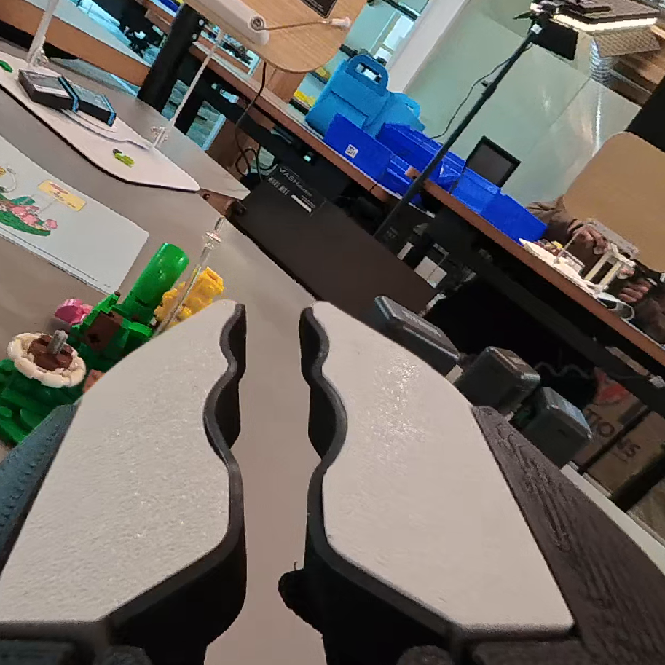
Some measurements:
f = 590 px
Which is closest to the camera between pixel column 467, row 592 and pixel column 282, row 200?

pixel column 467, row 592

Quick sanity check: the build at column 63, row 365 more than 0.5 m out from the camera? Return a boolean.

false

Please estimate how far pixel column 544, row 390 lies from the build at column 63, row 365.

about 0.477 m

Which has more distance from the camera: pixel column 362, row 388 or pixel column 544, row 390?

pixel column 544, row 390

